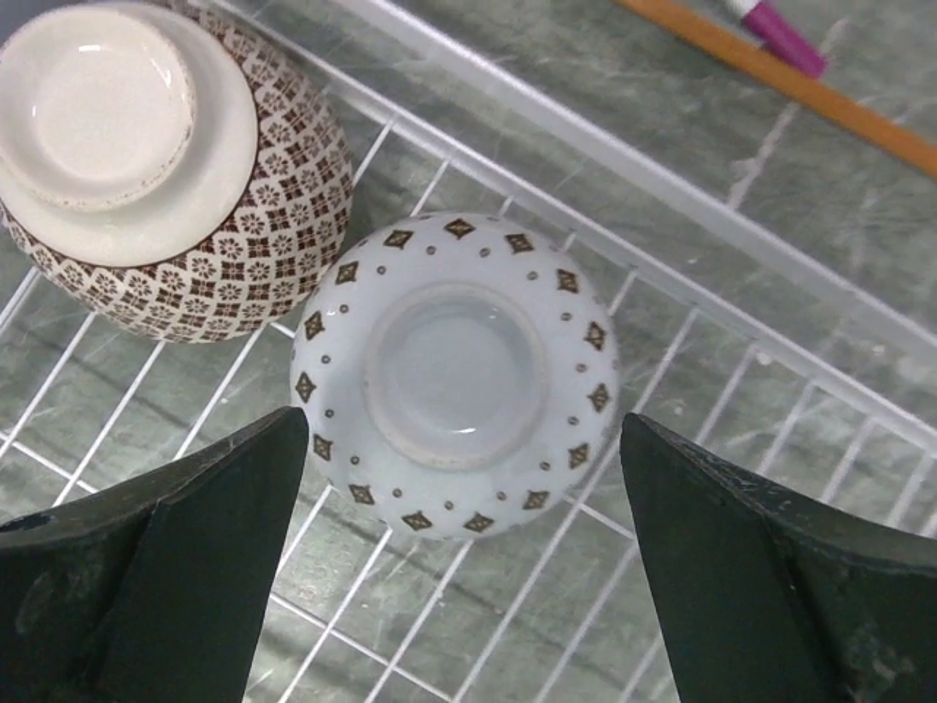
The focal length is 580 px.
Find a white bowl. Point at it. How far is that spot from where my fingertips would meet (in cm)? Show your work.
Where the fingertips would meet: at (471, 427), depth ≈ 14.9 cm
White bowl: at (454, 374), depth ≈ 15.1 cm
Forward = object depth - fingertip depth = 15.1 - 14.9 = 0.2 cm
Right of the fingertips ≈ -0.4 cm
Down from the fingertips ≈ -1.4 cm
Distance = √(forward² + right² + down²) = √(0.2² + (-0.4)² + (-1.4)²) = 1.5 cm
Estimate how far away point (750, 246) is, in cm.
15.7
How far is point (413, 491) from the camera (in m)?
0.160
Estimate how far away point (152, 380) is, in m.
0.249
